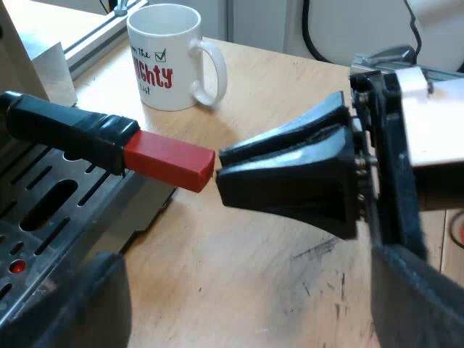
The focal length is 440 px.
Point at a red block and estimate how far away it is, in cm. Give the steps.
Pixel: (168, 159)
Opposite edges: (124, 148), (212, 173)
Size in the image = sqrt((212 - 124)**2 + (173 - 148)**2) = 91 px
Actual size ~ 4.9 cm
Distance from the camera = focal length * actual size / size in the image = 440 * 4.9 / 91 = 23.7 cm
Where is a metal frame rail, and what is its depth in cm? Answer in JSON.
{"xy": [95, 35], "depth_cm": 59.4}
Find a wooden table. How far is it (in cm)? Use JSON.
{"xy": [239, 276], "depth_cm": 35.9}
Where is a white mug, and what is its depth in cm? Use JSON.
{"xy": [164, 54], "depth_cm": 47.0}
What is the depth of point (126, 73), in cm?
58.3
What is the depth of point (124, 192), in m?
0.350
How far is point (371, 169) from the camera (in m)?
0.194
